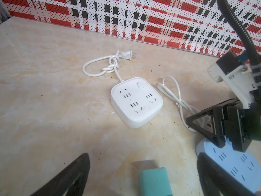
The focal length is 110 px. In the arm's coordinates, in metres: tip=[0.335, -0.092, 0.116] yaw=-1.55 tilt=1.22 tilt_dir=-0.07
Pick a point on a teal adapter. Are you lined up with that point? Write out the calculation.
Teal adapter: at (154, 181)
Going straight down, the gripper lands at: (126, 180)
Offset right in the image ≈ 0.037 m
Offset up in the image ≈ -0.003 m
Image right, in the arm's axes = (cos(yaw), sin(yaw)) = (cos(-1.55), sin(-1.55)) = (0.021, -1.000)
Image up, in the arm's axes = (-sin(yaw), cos(yaw)) = (1.000, 0.021)
Move = offset right · image right + offset up · image up = 0.037 · (0.021, -1.000) + (-0.003) · (1.000, 0.021) = (-0.002, -0.037) m
Goal = tip + move = (0.335, -0.092) + (-0.002, -0.037) = (0.333, -0.129) m
Distance to move = √((-0.002)² + (-0.037)²) = 0.037 m
Lined up (within 0.02 m)? 0.037 ≥ 0.02, so no
